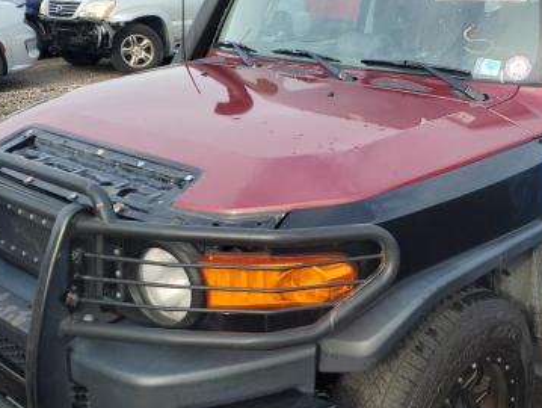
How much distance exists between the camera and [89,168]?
8.28 feet

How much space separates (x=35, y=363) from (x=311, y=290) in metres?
0.72

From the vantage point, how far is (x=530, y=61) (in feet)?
9.52

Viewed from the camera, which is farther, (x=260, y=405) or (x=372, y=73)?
(x=372, y=73)

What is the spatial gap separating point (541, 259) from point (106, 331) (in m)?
1.48

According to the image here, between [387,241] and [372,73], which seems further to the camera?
[372,73]

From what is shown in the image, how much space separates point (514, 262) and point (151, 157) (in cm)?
125

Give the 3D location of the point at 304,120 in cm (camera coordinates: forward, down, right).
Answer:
(263, -27, 11)

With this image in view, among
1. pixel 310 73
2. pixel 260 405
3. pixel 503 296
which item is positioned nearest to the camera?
pixel 260 405

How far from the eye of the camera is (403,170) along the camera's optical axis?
2.30 metres

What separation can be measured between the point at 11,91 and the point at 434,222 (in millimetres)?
9247

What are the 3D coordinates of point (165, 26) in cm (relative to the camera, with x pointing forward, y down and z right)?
(1184, -253, -149)

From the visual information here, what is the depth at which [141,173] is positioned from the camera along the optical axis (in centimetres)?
241

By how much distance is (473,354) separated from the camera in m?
2.38

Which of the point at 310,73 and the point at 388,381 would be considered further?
the point at 310,73

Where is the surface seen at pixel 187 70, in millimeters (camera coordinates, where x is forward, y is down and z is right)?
(3505, -565, -348)

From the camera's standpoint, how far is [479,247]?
8.06ft

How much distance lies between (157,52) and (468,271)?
1016 centimetres

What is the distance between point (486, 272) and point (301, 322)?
0.65 meters

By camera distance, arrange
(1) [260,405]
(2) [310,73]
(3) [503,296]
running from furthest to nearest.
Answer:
(2) [310,73] → (3) [503,296] → (1) [260,405]

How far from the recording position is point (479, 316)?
94.3 inches

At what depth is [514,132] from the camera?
2.63 metres

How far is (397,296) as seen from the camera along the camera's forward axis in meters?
2.18
